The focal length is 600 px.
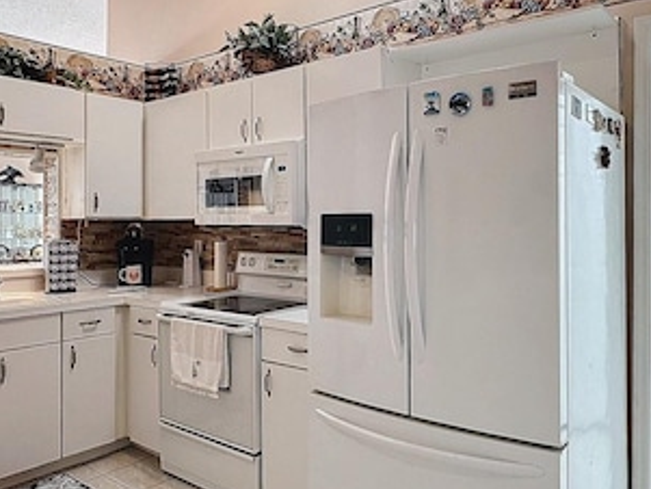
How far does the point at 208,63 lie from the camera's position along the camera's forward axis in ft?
12.3

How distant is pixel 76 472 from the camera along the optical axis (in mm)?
3280

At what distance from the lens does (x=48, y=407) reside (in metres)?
3.15

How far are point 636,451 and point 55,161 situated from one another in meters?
3.40

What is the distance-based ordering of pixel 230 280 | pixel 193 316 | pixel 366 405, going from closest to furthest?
pixel 366 405 < pixel 193 316 < pixel 230 280

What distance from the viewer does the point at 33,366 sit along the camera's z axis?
3.08 m

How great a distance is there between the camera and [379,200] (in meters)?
2.00

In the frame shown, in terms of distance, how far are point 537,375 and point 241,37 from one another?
2.39 m

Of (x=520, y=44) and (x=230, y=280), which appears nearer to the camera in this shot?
(x=520, y=44)

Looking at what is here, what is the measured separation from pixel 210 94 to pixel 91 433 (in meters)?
1.98

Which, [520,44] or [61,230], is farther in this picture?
[61,230]

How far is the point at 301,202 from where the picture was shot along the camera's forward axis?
2.92m

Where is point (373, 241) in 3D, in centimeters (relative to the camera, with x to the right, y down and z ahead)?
(16, -2, 202)

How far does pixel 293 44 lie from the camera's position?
10.8 ft

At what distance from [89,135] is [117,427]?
1697 mm

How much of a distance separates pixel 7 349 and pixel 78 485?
2.57ft

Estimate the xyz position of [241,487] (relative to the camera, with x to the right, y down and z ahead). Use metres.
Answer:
(-0.38, 1.12, 2.82)

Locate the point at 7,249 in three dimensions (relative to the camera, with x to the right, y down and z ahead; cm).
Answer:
(-187, 2, 358)

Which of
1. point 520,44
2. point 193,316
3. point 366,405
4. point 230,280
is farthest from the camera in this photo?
point 230,280

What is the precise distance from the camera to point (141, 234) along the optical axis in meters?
4.05

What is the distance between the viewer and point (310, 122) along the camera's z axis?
7.28ft

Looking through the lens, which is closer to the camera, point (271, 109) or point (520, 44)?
point (520, 44)

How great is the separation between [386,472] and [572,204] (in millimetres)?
1053
